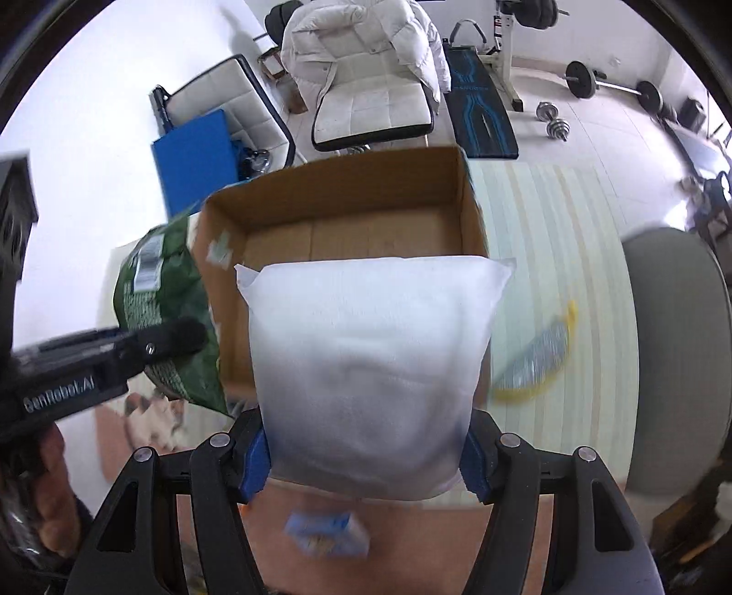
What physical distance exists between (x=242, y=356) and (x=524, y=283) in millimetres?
387

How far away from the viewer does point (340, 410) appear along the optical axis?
0.258ft

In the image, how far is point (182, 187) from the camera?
0.786m

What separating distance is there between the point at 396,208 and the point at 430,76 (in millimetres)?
948

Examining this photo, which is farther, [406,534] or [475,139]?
[475,139]

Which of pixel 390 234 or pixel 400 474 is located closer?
pixel 400 474

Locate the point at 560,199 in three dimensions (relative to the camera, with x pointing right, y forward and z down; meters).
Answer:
(0.275, 0.308, -0.155)

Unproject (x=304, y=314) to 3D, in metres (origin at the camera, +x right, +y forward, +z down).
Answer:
(-0.018, 0.082, 0.002)

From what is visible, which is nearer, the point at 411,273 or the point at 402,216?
the point at 411,273

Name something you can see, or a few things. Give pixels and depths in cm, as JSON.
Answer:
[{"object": "plump white pillow pack", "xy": [370, 366], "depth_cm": 7.6}, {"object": "yellow-edged silver packet", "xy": [535, 361], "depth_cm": 27.6}, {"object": "striped tablecloth", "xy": [549, 238], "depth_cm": 30.2}]

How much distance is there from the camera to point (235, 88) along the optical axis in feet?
2.128

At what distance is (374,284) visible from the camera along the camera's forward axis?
0.082 meters

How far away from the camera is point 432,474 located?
0.081 metres

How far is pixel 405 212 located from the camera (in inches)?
13.56

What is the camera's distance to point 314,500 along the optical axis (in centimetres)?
29.7

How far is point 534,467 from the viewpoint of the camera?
57 millimetres

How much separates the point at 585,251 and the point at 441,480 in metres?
0.359

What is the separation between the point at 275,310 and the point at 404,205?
296mm
